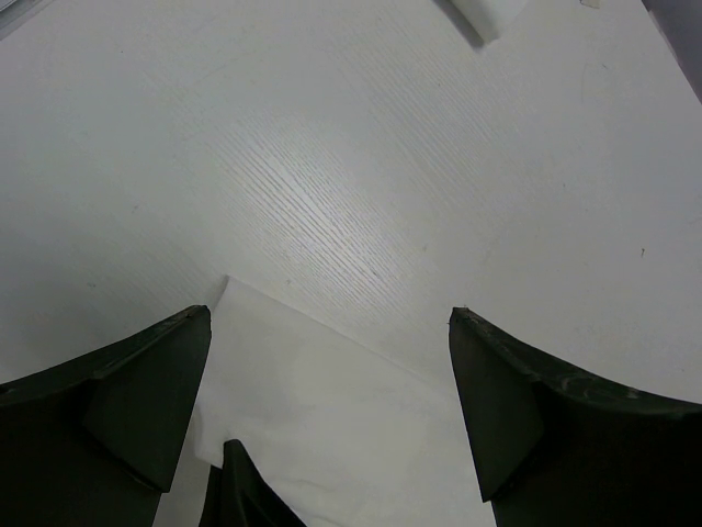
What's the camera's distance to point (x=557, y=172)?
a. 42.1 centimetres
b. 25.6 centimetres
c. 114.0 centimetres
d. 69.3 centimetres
a. 42.1 centimetres
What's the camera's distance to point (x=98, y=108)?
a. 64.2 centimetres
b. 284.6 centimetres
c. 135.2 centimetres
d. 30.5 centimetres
d. 30.5 centimetres
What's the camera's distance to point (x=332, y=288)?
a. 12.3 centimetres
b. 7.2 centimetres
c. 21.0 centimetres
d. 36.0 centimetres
d. 36.0 centimetres
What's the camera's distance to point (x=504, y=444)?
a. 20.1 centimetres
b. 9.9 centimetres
b. 9.9 centimetres
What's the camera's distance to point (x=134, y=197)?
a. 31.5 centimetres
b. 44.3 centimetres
a. 31.5 centimetres
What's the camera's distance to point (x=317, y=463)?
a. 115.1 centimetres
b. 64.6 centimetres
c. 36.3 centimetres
c. 36.3 centimetres
